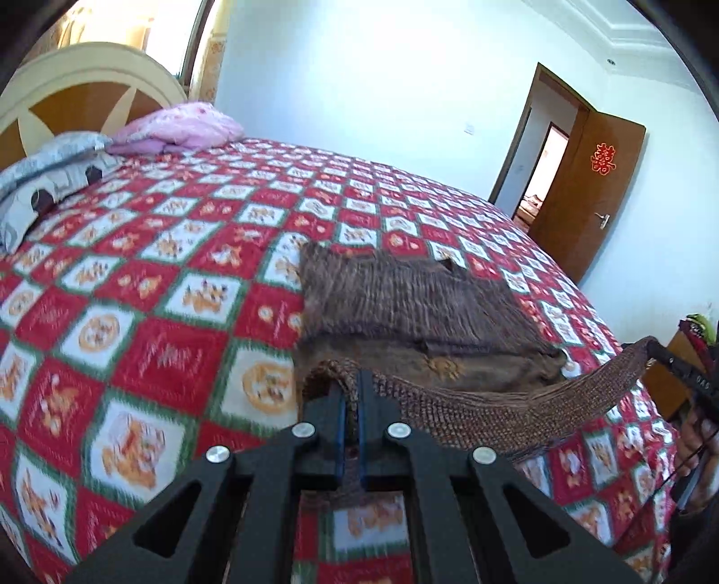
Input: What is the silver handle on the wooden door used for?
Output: Opening and closing the door.
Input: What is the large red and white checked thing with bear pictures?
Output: It is a bedspread covering a bed.
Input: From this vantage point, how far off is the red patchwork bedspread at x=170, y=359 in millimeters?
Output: 197 mm
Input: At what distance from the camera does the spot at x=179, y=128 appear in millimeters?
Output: 718 mm
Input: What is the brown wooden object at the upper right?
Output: It is an open door with a red decoration on it.
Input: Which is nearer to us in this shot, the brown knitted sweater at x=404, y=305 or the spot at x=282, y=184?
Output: the brown knitted sweater at x=404, y=305
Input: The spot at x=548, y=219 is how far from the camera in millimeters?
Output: 2178 mm
